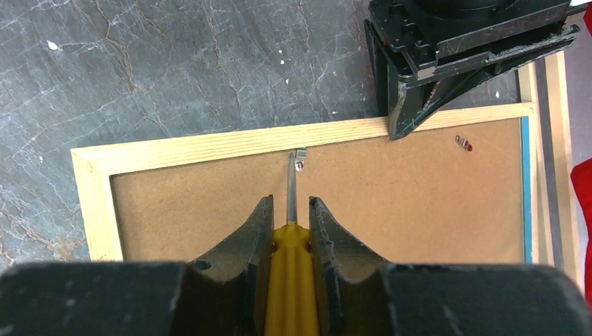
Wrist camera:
Pixel (535, 40) lies at roughly 176 mm from the camera.
Between pixel (574, 235) and pixel (184, 148), the one lying at greater depth is pixel (574, 235).
The distance between the lens and pixel (430, 84) is 203 mm.
From the lens, pixel (441, 212) is about 305 mm away.
